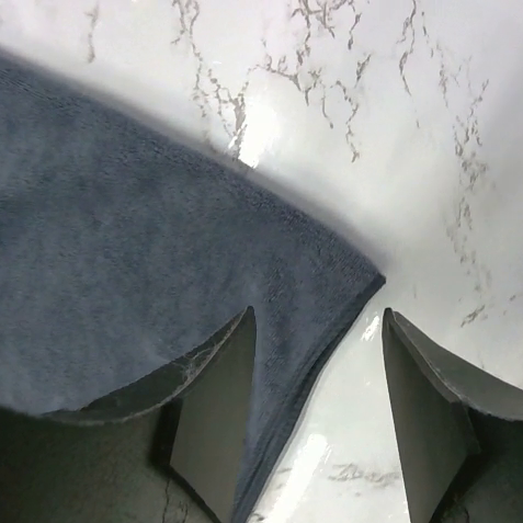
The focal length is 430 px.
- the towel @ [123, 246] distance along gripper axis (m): 0.067
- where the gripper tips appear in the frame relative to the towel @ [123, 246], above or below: below
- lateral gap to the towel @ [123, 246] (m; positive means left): 0.099
